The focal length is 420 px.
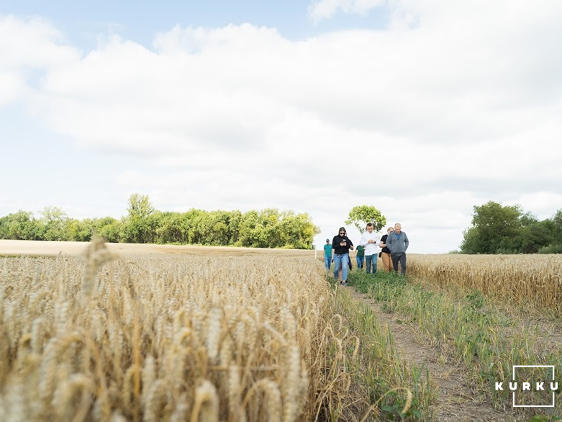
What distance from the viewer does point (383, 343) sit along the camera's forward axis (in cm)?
574

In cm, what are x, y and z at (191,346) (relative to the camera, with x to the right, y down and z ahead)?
(-40, 61, 188)

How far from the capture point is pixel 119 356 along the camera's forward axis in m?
1.97

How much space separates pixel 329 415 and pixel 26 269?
3.95m

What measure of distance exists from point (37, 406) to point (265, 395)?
0.91 meters

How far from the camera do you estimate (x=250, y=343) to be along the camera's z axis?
214cm

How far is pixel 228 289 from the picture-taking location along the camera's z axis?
10.7ft

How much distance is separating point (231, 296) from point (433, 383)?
3699 millimetres

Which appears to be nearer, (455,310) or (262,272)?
(262,272)

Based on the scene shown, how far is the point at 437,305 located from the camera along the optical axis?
31.8ft

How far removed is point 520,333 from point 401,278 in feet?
29.4

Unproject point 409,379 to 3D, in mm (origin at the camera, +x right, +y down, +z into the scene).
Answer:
(1534, 2016, 5011)

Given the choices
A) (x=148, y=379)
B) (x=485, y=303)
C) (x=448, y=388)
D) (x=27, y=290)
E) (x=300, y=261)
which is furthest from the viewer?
(x=300, y=261)

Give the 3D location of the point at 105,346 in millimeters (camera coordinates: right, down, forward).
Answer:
(-855, 662, 2033)

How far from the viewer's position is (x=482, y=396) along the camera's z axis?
5083 mm

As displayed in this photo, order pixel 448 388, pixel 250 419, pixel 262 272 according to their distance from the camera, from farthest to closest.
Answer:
pixel 262 272
pixel 448 388
pixel 250 419

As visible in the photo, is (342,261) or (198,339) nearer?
(198,339)

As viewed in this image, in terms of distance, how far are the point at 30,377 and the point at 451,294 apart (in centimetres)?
1324

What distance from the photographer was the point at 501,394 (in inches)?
200

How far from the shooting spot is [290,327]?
218 cm

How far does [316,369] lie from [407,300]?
759 centimetres

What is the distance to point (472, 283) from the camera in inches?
535

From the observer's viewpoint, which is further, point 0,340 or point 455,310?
point 455,310
